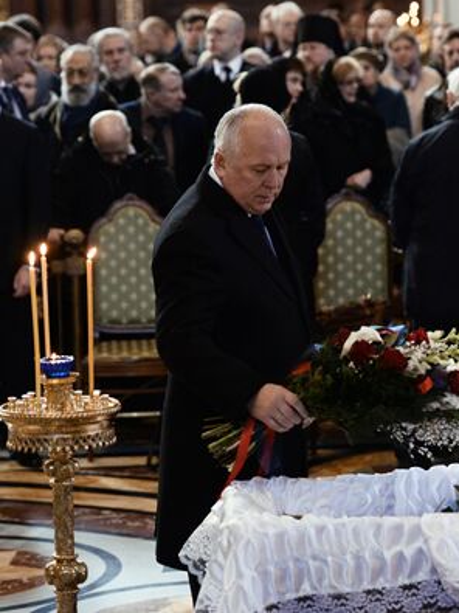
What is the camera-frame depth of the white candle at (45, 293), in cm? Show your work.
Edge pixels: (43, 242), (47, 358)
Physical span parallel to the image plane ≈ 32.4 cm
Apparent span = √((47 − 43)² + (358 − 242)²) = 116 px
Focal length ≈ 3340 px
Distance from the camera = focal length × physical span / apparent span = 3340 × 32.4 / 116 = 932.9 cm
